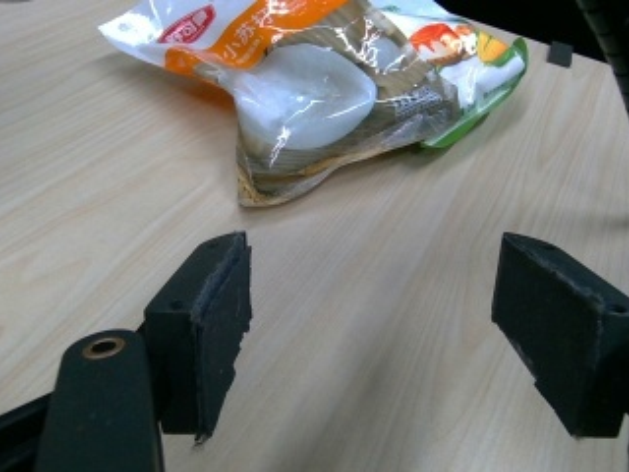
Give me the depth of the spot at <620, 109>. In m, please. 0.327 meters
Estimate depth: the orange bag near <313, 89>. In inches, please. 9.6 inches
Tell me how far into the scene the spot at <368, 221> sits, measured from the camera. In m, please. 0.229 meters
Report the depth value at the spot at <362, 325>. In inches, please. 7.4 inches
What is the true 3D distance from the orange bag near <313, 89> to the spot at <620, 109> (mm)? 260 millimeters
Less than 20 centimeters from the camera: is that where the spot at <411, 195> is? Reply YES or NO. NO
